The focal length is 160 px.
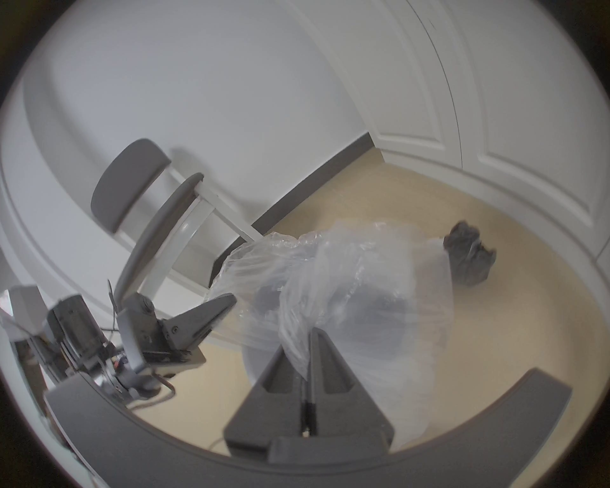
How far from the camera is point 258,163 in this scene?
71.5cm

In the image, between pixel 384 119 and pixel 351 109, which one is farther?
pixel 351 109

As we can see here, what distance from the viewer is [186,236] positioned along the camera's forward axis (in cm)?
33.3

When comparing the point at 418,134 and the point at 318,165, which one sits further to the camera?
the point at 318,165

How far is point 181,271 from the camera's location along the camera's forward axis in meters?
0.645

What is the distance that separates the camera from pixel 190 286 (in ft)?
2.195

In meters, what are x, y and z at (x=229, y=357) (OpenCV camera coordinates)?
(-0.296, 0.445, 0.528)

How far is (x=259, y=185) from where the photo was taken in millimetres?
775

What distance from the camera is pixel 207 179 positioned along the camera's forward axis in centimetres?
68.6

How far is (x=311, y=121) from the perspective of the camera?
2.169ft

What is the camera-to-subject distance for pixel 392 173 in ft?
1.925

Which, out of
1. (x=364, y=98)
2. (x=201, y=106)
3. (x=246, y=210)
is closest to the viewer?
(x=364, y=98)

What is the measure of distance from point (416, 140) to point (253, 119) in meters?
0.647

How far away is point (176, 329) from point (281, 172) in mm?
785

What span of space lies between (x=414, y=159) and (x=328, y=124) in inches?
17.66

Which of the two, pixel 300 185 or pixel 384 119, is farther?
pixel 300 185

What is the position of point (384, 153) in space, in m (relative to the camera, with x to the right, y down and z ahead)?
(0.341, -0.388, 0.604)

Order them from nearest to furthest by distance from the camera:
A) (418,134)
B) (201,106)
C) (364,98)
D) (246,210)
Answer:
(418,134) < (364,98) < (201,106) < (246,210)

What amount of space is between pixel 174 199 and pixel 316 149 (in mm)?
680

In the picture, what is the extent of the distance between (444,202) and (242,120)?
0.830m

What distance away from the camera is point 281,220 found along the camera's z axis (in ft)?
2.989

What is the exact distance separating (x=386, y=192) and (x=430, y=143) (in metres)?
0.234

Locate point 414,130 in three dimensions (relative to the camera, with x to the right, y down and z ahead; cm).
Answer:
(31.9, -32.9, 36.1)
